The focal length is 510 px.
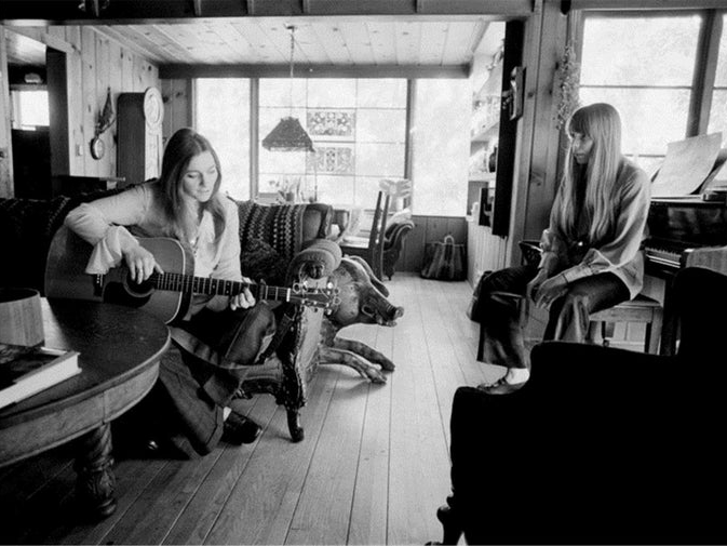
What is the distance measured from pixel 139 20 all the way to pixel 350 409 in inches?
119

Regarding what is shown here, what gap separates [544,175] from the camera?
124 inches

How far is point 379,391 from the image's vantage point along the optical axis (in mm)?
2450

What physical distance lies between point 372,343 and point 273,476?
164 cm

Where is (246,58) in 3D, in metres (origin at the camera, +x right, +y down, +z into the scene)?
(-1.41, -2.58, 6.15)

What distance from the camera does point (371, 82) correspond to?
6446 mm

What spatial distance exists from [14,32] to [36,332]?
4382 mm

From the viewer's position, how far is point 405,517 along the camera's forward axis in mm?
1470

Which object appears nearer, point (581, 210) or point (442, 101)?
point (581, 210)

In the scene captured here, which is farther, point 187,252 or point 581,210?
point 581,210

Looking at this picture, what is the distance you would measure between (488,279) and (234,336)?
1.24 meters

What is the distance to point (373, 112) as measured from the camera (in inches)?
256

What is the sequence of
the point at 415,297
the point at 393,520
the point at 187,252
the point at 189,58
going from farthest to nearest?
the point at 189,58 → the point at 415,297 → the point at 187,252 → the point at 393,520

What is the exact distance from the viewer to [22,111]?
7065mm

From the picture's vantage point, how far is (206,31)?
5.13 metres

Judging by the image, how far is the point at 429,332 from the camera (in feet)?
11.6

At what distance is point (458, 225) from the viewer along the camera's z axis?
6370 mm

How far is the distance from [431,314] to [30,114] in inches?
256

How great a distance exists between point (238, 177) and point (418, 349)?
444 cm

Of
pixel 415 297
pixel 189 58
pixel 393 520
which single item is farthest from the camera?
pixel 189 58

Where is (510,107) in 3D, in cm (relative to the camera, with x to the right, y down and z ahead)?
(95, -107, 335)

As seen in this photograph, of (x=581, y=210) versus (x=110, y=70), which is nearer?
(x=581, y=210)

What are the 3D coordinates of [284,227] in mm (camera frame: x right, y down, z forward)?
(-381, -219, 2460)
